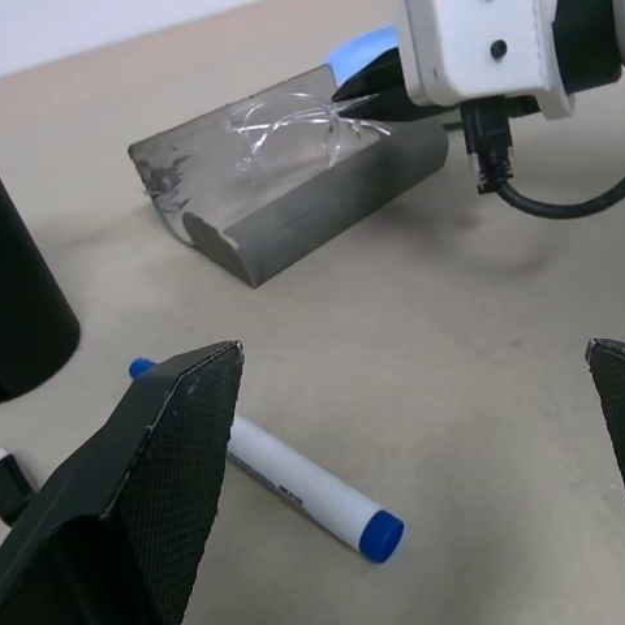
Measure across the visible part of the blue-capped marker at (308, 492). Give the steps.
Actual size ≈ 1.3 cm
Edges: (298, 508), (323, 470)
Apparent size = √((323 − 298)² + (508 − 470)²) = 45 px
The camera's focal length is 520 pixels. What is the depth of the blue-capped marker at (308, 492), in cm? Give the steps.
Depth = focal length × actual size / apparent size = 520 × 1.3 / 45 = 15.0 cm
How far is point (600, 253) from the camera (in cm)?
23.9
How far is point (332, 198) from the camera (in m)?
0.27
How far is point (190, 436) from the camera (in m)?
0.08
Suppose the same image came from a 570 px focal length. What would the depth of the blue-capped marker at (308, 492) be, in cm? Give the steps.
Depth = focal length × actual size / apparent size = 570 × 1.3 / 45 = 16.5 cm
